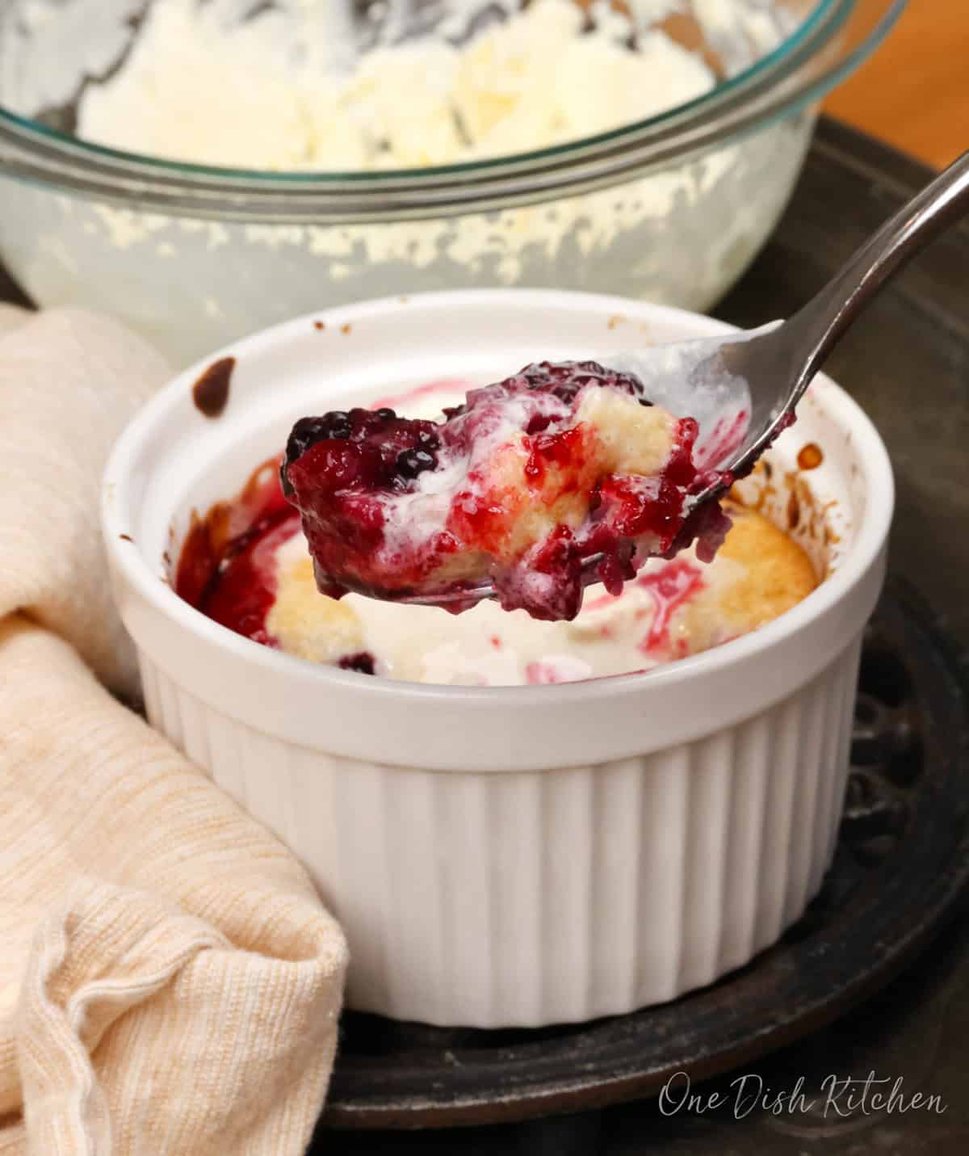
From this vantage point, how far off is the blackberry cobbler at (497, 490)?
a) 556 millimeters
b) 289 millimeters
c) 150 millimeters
b
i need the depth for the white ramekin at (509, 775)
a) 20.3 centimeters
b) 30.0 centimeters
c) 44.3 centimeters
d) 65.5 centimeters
b
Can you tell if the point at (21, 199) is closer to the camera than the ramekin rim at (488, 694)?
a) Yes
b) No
b
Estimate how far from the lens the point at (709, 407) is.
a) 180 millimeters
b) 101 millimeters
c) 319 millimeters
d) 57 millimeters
c
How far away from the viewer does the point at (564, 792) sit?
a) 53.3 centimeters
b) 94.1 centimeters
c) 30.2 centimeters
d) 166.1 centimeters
c
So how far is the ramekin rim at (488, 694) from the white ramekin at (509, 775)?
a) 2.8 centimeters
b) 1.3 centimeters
b
